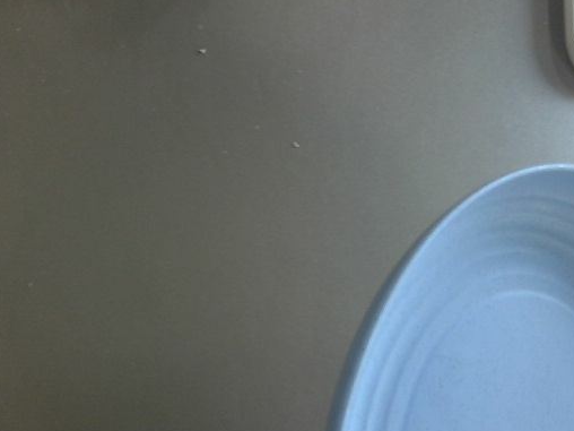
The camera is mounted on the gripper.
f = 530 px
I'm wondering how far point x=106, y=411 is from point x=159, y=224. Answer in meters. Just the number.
0.088
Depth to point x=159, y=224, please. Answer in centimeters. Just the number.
25.2
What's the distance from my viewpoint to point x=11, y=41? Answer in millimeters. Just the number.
236
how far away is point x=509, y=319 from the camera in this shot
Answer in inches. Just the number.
8.1
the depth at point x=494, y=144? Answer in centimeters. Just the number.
34.4
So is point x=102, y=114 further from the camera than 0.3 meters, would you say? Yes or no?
No.
